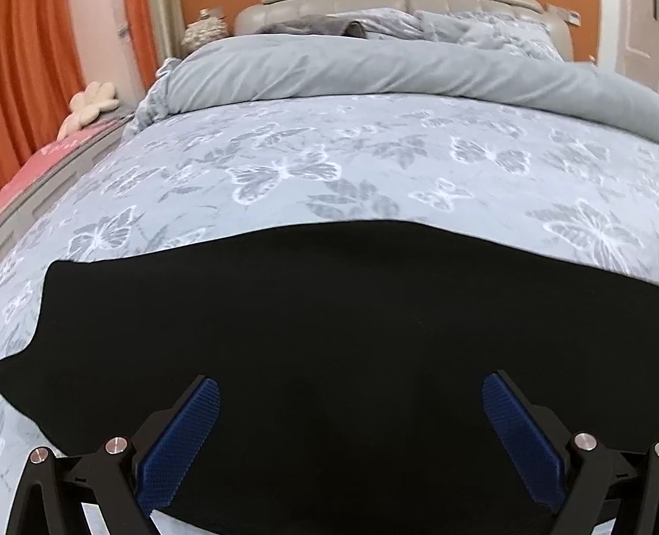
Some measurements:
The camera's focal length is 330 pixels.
Question: How much extra depth does the spot at pixel (142, 177) have over the spot at pixel (278, 335) in mm?
Answer: about 301 mm

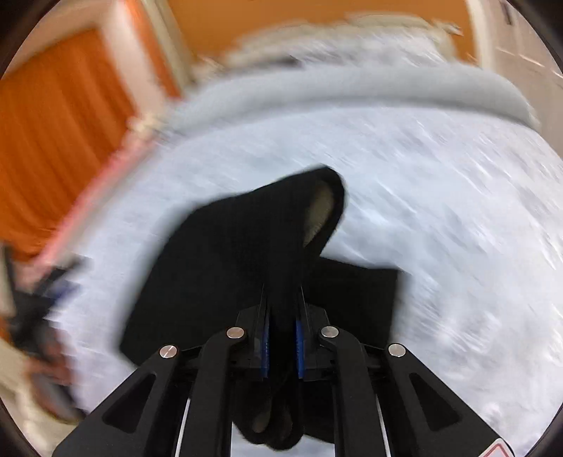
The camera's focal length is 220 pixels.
Question: How much extra depth does the spot at pixel (110, 241) have over the spot at pixel (365, 194) in mm?
Answer: about 169 mm

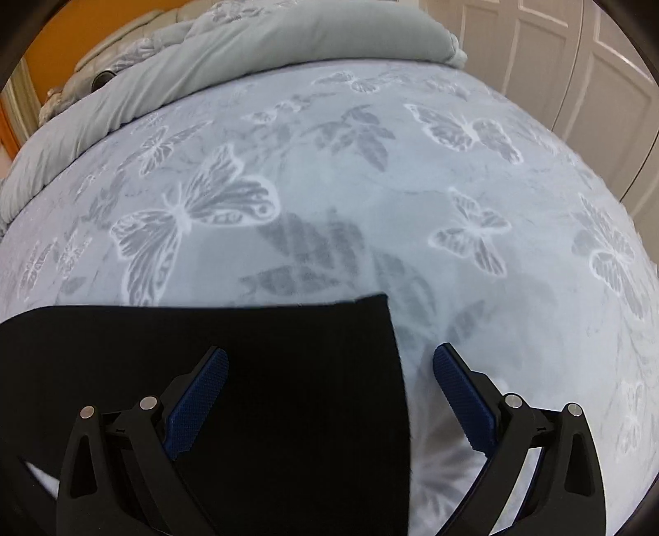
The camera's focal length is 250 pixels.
Question: How much extra depth does the spot at pixel (338, 335) have over the spot at pixel (359, 469) in mm?
Answer: about 32 mm

